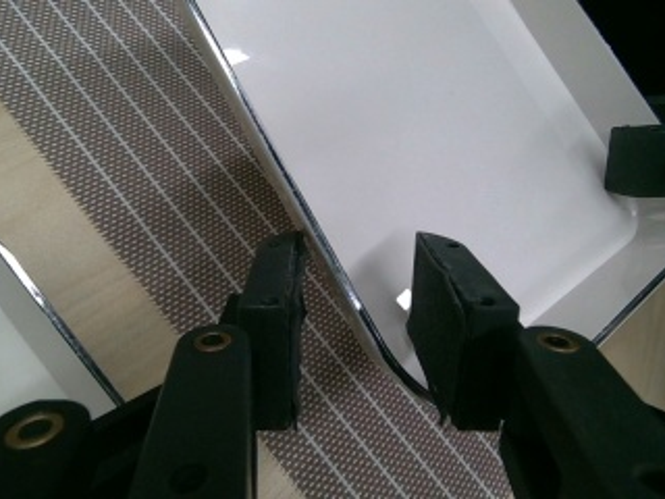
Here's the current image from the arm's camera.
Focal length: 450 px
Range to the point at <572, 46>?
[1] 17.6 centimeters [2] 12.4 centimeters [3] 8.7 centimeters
1

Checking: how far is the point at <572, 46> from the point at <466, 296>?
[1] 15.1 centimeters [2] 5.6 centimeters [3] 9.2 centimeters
1

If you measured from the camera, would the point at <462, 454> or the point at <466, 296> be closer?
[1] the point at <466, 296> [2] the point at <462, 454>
1

